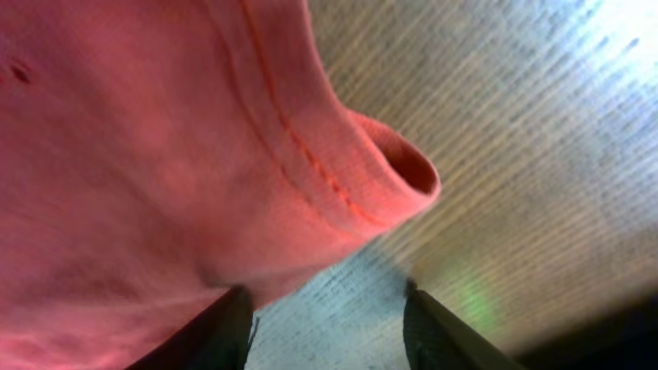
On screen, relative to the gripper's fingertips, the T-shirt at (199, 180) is higher.
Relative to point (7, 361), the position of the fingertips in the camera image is higher.
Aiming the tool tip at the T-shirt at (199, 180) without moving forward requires 2.8 cm left and 4.0 cm up.
